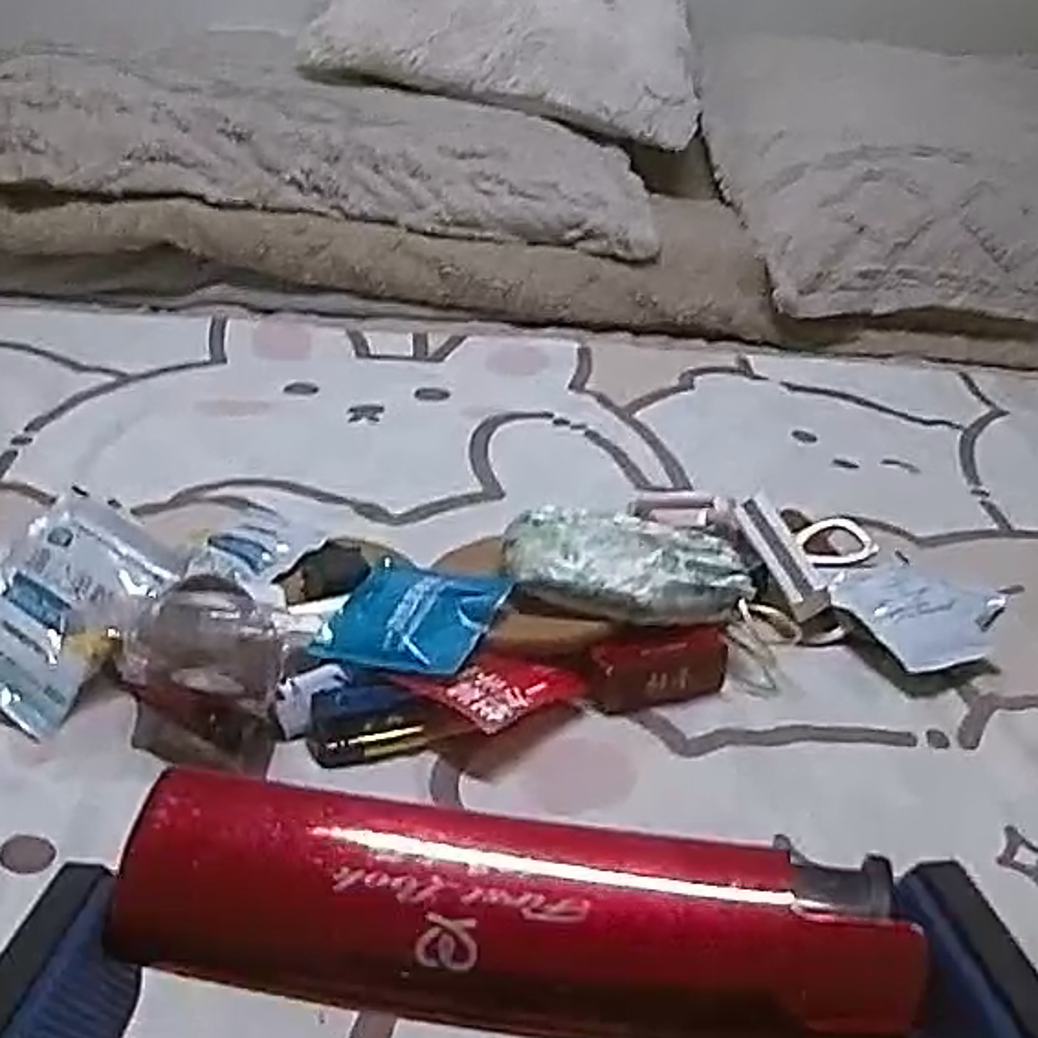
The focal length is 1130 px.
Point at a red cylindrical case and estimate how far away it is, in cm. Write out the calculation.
Pixel: (507, 925)
Edges: (506, 1031), (534, 820)
Span in pixels = sqrt((534 - 506)**2 + (1031 - 820)**2) = 213 px
Actual span ~ 2.1 cm
Distance from the camera = focal length * actual span / span in pixels = 1130 * 2.1 / 213 = 11.1 cm
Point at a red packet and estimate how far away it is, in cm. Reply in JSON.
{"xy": [496, 694], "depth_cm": 42.5}
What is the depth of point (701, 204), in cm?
104.9
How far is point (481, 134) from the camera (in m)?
0.95
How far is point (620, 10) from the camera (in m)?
1.01
